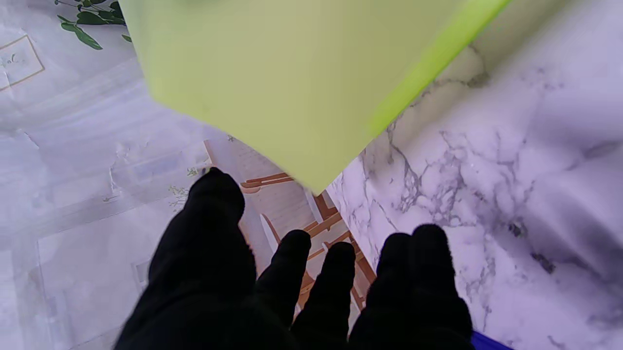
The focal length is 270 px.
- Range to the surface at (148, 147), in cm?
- Around 62.0 centimeters
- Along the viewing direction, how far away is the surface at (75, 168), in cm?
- Around 57.7 centimeters
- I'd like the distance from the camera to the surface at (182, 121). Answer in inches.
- Around 25.6 inches
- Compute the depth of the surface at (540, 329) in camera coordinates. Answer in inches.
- Around 7.3 inches
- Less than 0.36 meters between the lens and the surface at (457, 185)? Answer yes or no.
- Yes
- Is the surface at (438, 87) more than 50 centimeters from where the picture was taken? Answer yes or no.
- No
